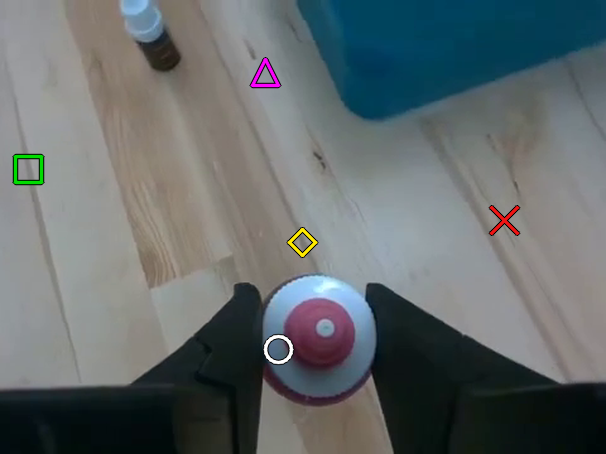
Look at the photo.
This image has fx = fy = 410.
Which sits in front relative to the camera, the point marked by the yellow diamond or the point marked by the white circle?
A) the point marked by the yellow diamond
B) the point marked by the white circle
B
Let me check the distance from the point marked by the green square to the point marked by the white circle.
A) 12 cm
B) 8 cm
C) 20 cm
C
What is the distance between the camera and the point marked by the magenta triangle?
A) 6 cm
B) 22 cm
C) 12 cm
B
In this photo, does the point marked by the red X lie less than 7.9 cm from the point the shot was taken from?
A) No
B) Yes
A
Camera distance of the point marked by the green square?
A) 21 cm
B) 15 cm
A
